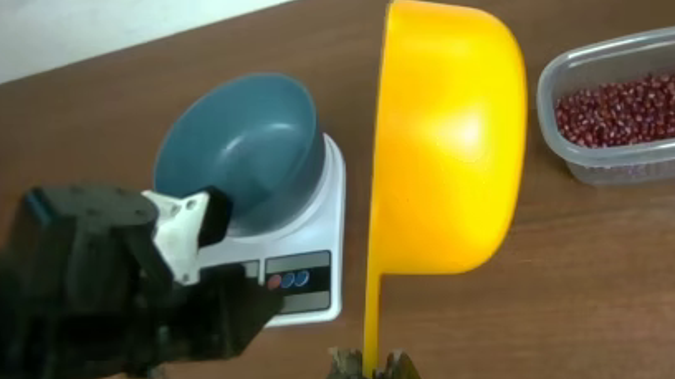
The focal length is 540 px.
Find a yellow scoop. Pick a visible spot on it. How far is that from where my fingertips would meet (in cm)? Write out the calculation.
Where the fingertips would meet: at (379, 378), depth ~ 9.5 cm
Yellow scoop: at (449, 133), depth ~ 9.4 cm
Ahead = object depth - fingertip depth = 9.4 - 9.5 = -0.1 cm
Right of the fingertips ~ 1.2 cm
Down from the fingertips ~ -4.3 cm
Total distance = sqrt(ahead**2 + right**2 + down**2) = sqrt((-0.1)**2 + 1.2**2 + (-4.3)**2) = 4.5 cm
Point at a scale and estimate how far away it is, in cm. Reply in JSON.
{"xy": [288, 257], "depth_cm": 50.7}
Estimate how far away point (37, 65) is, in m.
0.892
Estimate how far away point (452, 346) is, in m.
0.435
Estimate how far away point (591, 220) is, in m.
0.455
